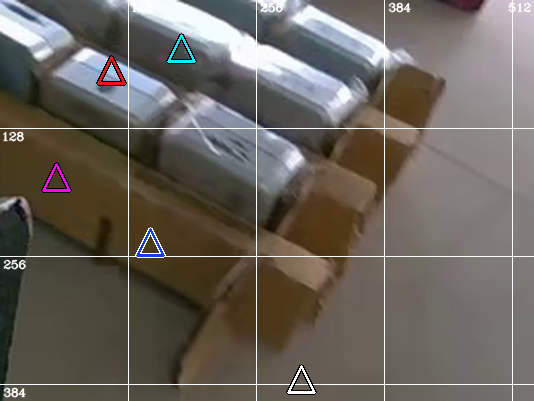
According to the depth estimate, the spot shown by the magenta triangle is 26.0 cm from the camera.
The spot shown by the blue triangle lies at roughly 26.3 cm from the camera.
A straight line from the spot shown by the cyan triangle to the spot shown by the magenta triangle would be 6.6 cm long.
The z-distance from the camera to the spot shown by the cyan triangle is 28.8 cm.
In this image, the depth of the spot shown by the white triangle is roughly 26.5 cm.
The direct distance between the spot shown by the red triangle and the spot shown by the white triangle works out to 12.0 cm.
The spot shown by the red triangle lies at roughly 27.1 cm from the camera.
